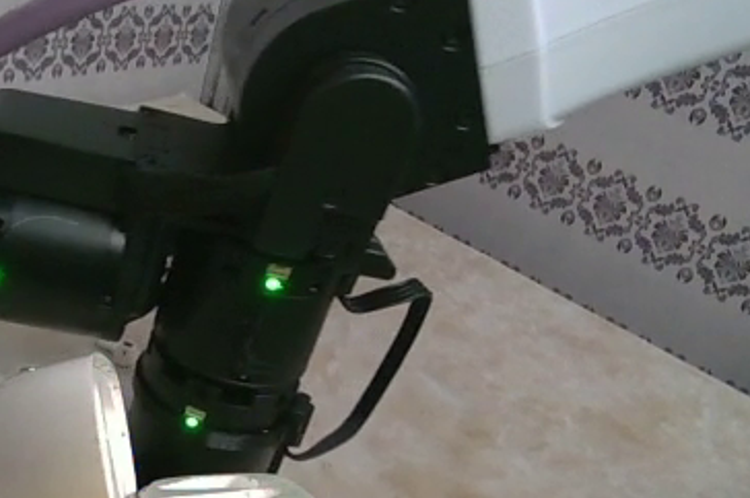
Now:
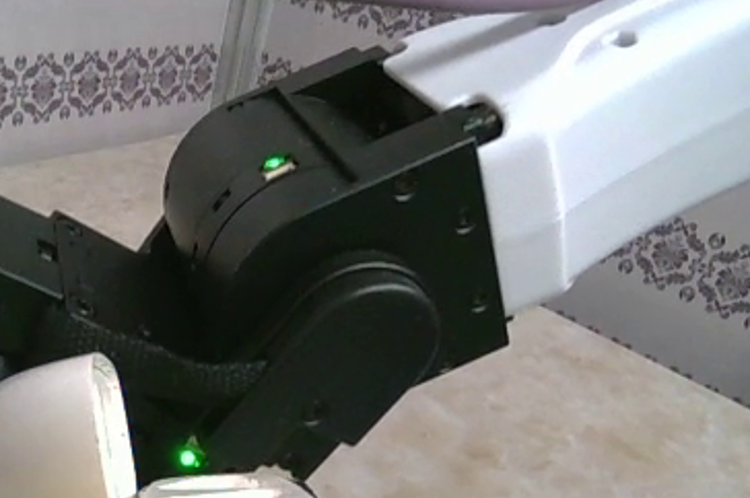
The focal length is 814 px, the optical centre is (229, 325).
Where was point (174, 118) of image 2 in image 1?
[169, 80]
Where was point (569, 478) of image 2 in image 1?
[565, 460]
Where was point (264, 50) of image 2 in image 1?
hidden
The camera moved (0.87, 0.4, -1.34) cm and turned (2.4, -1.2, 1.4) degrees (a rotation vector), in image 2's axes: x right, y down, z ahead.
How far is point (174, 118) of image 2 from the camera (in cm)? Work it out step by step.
Match in image 1: (169, 80)
Lens distortion: small
Without the rotation = (169, 80) rotated by (-2.4, 1.2, -1.4) degrees = (181, 118)
Parallax in x = 181 − 174 = 7 px, too small to triangulate
Estimated depth ≈ 98.3 cm
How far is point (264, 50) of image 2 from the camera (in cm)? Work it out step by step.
Match in image 1: hidden, so can't triangulate
Estimated depth ≈ 98.7 cm
